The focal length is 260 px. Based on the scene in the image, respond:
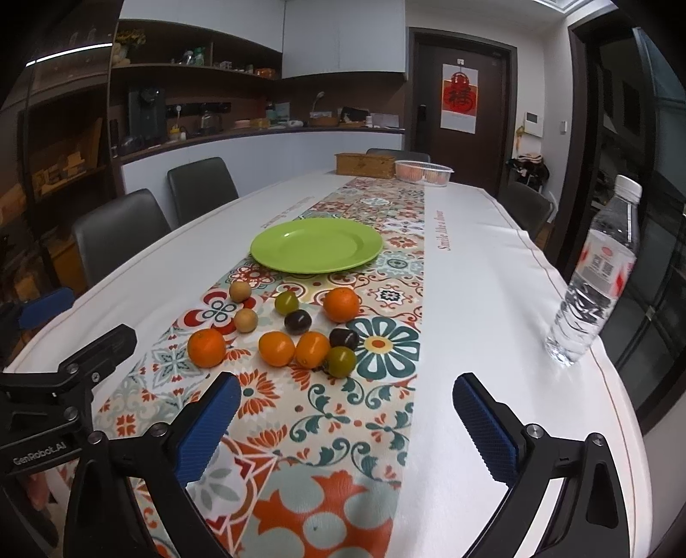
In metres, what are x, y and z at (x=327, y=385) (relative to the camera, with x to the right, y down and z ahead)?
(-0.017, 0.080, 0.226)

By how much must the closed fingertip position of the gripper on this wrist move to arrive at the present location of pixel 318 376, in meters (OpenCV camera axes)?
(-0.027, 0.038, 0.104)

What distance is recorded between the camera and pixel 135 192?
69.5cm

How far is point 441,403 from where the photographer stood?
0.681ft

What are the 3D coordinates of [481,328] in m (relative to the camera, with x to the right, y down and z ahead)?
(0.161, 0.040, 0.287)

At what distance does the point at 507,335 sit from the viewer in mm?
276

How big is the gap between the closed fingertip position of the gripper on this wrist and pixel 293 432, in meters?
0.099

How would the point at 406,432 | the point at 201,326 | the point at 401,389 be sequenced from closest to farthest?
the point at 406,432
the point at 401,389
the point at 201,326

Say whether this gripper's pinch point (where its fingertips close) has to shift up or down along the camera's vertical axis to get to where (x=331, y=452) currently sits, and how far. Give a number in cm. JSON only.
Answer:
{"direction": "down", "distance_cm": 8.0}

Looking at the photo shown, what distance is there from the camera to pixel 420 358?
25.2cm

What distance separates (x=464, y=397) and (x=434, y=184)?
43.15 inches

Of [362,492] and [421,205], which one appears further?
[421,205]

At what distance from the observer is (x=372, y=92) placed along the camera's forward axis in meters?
1.768

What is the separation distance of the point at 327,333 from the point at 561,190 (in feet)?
6.763

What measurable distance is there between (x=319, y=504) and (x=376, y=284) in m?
0.278

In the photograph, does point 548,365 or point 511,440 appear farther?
point 548,365

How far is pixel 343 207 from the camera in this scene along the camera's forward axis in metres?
0.667

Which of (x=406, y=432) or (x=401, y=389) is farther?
(x=401, y=389)

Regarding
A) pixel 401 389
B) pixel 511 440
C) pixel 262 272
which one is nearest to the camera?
pixel 511 440

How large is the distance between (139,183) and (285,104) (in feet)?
5.995

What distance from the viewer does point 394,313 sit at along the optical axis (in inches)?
12.17

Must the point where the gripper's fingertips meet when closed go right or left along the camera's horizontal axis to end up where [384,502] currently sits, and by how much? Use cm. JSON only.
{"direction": "right", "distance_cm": 2.4}

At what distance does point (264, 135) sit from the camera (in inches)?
59.65

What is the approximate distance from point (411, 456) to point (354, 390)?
0.077 m

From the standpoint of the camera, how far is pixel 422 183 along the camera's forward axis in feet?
3.322

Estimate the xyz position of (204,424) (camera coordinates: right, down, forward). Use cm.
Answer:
(-4.9, 4.5, 7.4)

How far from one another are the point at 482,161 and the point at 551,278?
7.208ft
